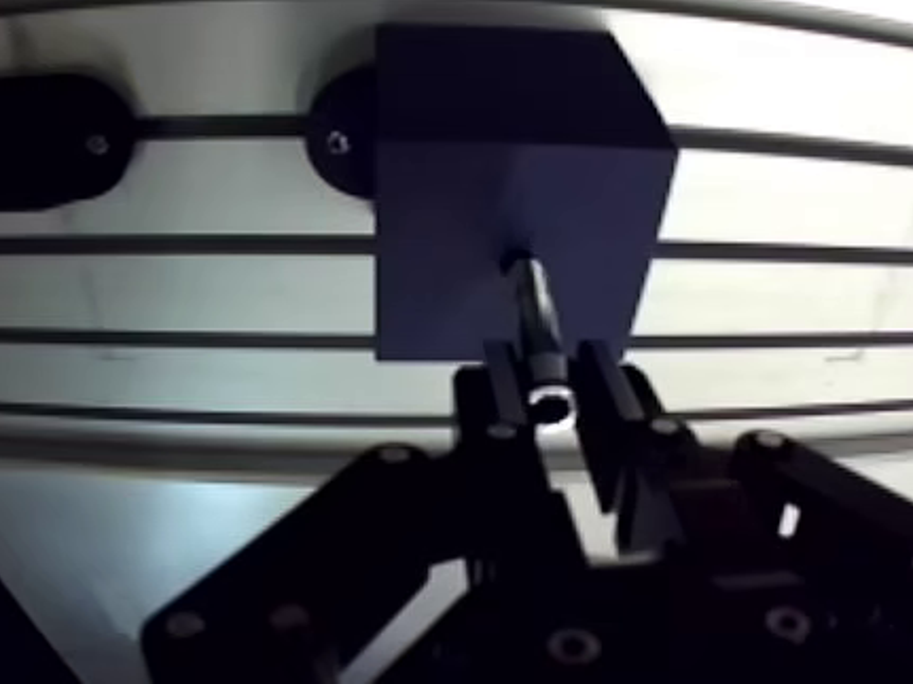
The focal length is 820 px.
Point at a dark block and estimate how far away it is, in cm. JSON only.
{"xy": [505, 142], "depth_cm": 18.8}
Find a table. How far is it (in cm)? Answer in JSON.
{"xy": [907, 206], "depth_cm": 28.4}
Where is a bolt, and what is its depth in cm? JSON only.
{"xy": [532, 318], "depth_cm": 18.0}
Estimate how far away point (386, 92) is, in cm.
20.4
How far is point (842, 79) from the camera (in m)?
0.248
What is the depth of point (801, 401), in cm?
36.2
